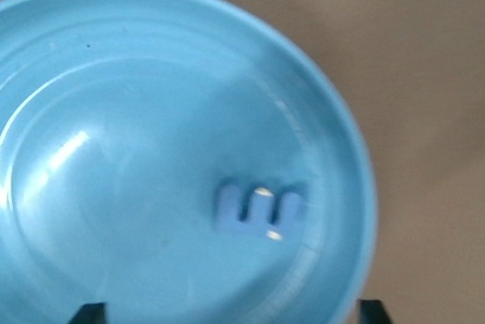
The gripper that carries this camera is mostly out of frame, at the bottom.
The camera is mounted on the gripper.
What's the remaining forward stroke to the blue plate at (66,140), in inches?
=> ~1.6in
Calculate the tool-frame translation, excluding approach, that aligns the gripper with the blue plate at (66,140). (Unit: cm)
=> Left 7.3cm / up 5.8cm
